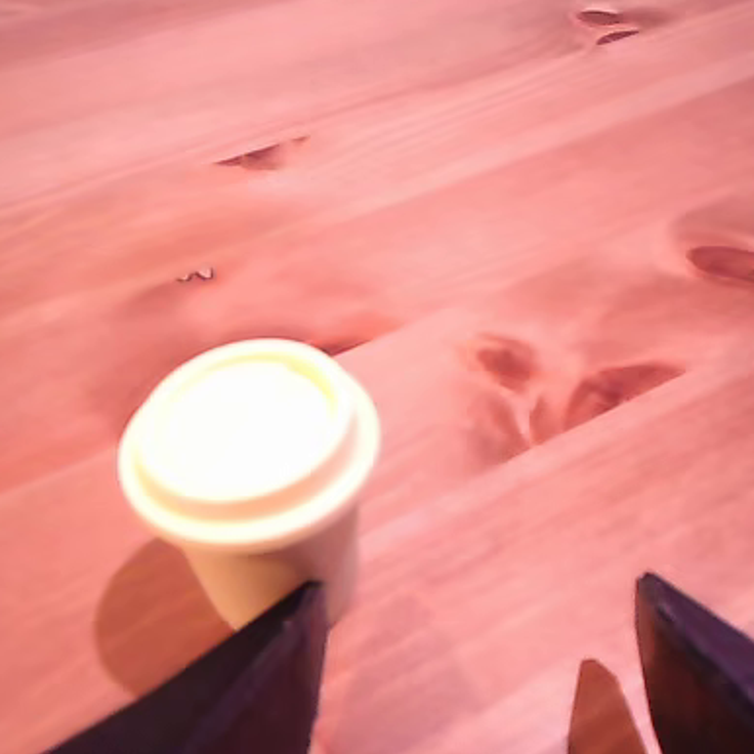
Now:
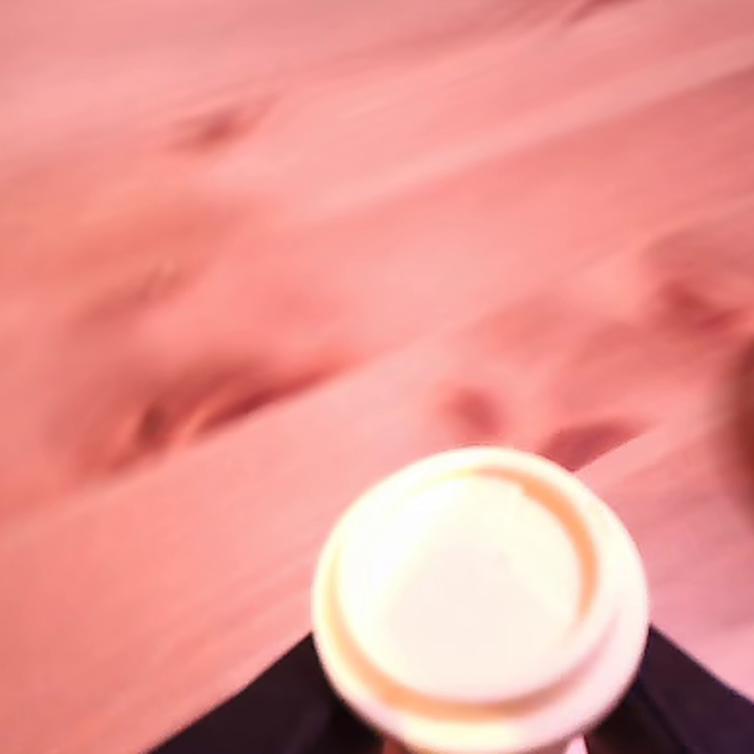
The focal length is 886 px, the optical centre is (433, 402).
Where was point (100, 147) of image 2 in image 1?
[152, 180]
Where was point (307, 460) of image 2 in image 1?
hidden
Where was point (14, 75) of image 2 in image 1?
[80, 134]
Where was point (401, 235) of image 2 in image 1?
[430, 225]
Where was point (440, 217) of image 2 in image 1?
[468, 209]
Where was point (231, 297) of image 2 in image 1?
[266, 285]
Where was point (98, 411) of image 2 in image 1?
[136, 381]
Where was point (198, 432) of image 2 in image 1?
hidden
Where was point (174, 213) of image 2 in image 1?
[216, 224]
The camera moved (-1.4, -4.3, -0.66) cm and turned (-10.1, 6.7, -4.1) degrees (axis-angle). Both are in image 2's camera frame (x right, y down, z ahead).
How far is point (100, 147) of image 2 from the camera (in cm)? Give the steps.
In image 1: (152, 180)
Lens distortion: small
Without the rotation = (152, 180) rotated by (10.1, -6.7, 4.1) degrees = (34, -37)
Disparity in y = -37 - 147 = -184 px
Pixels from centre = -37 - 402 = -439 px
Depth = (focal length · move down - pixels from centre · move ahead) / disparity = (886 · (-4.3) - (-439) · (-0.66)) / (-184) = (-3809.8 - 289.74) / (-184) = -4099.54 / (-184) = 22.3 cm
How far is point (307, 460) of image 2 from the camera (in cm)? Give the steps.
In image 1: hidden, so can't triangulate
Depth ≈ 18.0 cm
